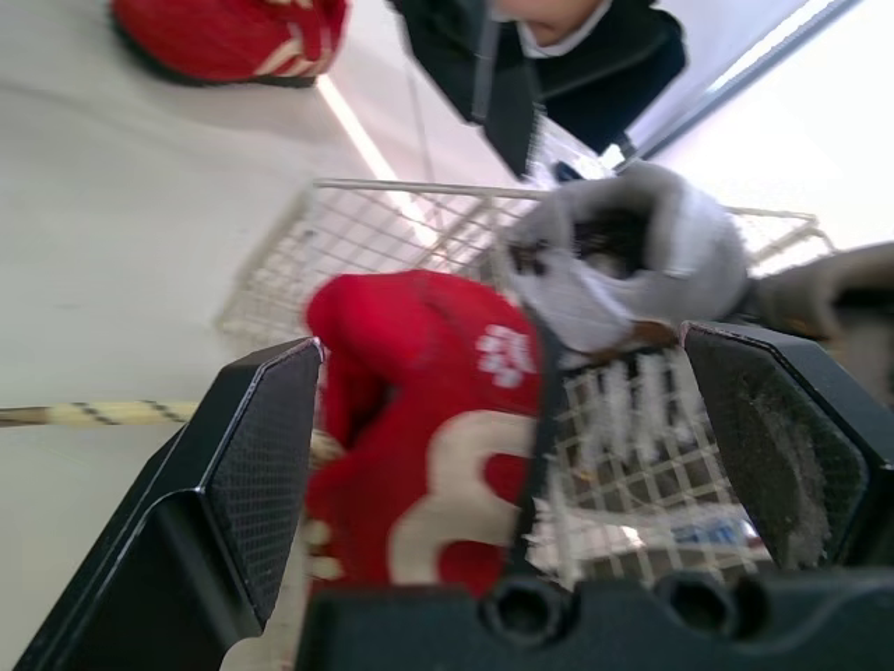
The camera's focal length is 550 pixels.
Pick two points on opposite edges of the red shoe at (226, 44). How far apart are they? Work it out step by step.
Actual span ≈ 14.0 cm
Endpoints: (126, 44), (338, 44)
Span in pixels = 338 - 126 = 212 px
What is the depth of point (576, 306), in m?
0.185
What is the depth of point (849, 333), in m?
0.174
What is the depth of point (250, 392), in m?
0.073
